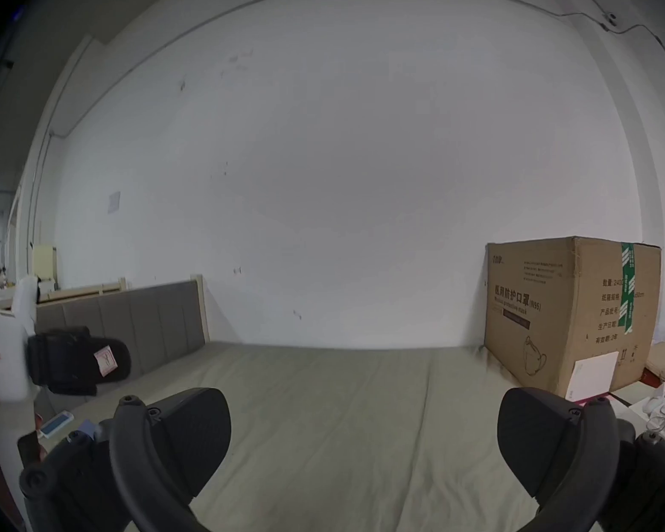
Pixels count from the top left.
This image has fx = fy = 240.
**The surface at (521, 239): more than 60 cm from the lens or not?**
yes

**I want to know how far the surface at (388, 304) is from the camera. Answer in a sentence.**
I'd say 110.1 cm.

**Would you say the surface at (242, 339) lies more than 310 cm from where the camera is?**
no

**camera distance: the surface at (446, 365) less than the surface at (356, 436)?**
no

**Please report the distance between the lens and the surface at (217, 232). Answer in a sentence.**
The surface at (217, 232) sits about 126.8 cm away.

**how far apart the surface at (356, 436) and the surface at (388, 304)
Answer in a sentence.**
That's roughly 68.4 cm.

